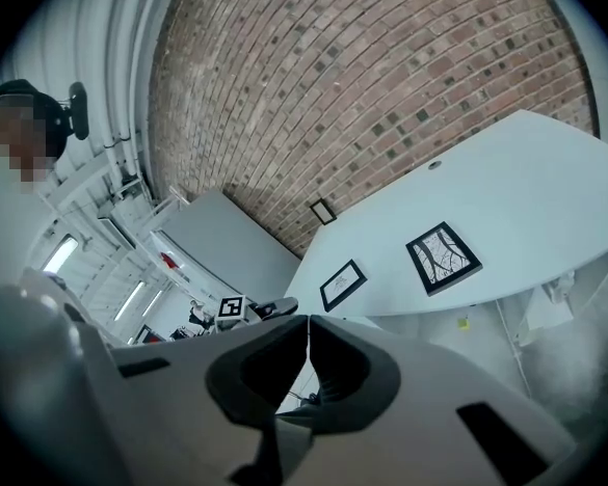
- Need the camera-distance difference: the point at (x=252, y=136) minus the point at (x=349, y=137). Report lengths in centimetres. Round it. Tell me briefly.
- 16 cm behind.
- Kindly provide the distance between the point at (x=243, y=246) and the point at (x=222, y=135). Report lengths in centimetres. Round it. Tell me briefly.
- Straight line: 74 cm.
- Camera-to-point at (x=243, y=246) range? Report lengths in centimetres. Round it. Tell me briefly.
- Roughly 106 cm.
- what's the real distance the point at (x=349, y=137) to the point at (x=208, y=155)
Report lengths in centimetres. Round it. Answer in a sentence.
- It's about 97 cm.
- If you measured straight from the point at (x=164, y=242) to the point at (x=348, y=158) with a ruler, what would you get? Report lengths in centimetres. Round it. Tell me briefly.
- ~109 cm
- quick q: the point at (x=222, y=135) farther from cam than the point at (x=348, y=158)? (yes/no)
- Yes
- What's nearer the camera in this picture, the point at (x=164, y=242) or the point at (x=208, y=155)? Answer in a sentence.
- The point at (x=164, y=242) is the nearer one.
